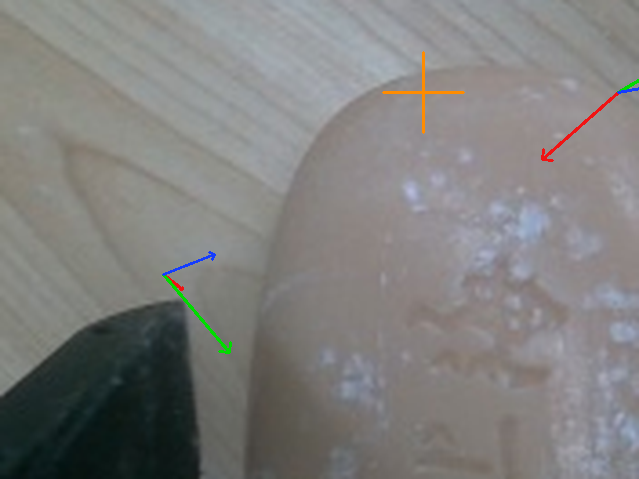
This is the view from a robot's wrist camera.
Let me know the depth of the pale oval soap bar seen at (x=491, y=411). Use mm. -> Roughly 82 mm from the viewpoint.
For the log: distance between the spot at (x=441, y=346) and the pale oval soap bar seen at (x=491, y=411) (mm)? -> It comes to 9 mm.
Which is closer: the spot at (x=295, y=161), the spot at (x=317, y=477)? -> The spot at (x=317, y=477) is closest.
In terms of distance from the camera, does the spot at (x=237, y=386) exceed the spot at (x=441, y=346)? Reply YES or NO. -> YES
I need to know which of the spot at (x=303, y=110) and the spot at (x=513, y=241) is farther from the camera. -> The spot at (x=303, y=110) lies farther out.
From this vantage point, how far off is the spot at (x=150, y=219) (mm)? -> Approximately 128 mm.
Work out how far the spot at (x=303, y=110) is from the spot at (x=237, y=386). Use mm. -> The distance is about 44 mm.
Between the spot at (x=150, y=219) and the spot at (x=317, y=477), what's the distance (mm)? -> It comes to 57 mm.
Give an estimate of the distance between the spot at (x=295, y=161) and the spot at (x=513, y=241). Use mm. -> Somewhere around 48 mm.
